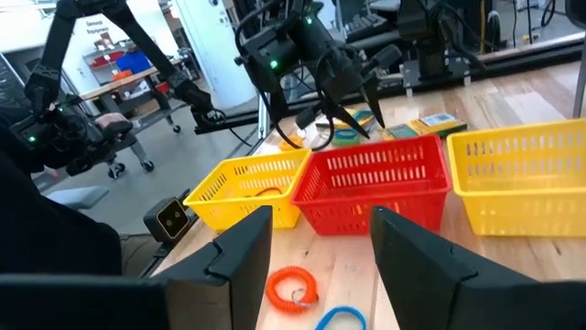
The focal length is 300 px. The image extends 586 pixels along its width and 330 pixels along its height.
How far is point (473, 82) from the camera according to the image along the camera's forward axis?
0.575m

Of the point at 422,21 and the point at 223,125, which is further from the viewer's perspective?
the point at 223,125

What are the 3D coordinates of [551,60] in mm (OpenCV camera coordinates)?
(469, -190, 535)

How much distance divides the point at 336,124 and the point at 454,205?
1.022 feet

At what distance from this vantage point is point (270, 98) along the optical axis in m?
0.723

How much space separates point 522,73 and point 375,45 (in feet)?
1.601

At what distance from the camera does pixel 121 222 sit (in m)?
2.420

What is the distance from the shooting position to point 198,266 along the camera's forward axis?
62 mm

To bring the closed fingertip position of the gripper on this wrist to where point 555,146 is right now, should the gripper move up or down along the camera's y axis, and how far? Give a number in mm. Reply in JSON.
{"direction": "up", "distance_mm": 37}

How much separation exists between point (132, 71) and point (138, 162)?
115.6 cm

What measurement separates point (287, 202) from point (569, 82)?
0.489m

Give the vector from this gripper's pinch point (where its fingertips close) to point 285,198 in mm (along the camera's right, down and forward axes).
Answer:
(-19, 17, 214)

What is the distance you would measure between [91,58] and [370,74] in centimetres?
555.6

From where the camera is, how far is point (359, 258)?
288 millimetres

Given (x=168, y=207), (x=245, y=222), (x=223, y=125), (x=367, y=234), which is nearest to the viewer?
(x=245, y=222)

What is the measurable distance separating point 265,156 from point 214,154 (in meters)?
2.827

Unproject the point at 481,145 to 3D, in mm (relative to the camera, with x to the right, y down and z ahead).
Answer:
(197, -21, 309)

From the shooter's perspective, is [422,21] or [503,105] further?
[422,21]

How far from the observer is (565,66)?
51.7 centimetres

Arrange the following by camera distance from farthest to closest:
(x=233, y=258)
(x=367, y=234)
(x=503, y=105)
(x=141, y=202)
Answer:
1. (x=141, y=202)
2. (x=503, y=105)
3. (x=367, y=234)
4. (x=233, y=258)

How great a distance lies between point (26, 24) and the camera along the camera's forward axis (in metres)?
3.829

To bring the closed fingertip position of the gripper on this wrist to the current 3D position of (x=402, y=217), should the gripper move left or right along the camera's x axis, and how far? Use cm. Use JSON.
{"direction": "right", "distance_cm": 2.3}

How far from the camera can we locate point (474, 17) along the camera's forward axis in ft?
4.249

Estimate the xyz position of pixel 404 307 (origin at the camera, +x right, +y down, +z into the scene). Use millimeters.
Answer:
(30, 38, 80)

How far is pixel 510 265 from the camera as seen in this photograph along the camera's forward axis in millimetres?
235

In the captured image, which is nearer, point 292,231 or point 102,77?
point 292,231

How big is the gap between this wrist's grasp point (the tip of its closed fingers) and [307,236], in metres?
0.239
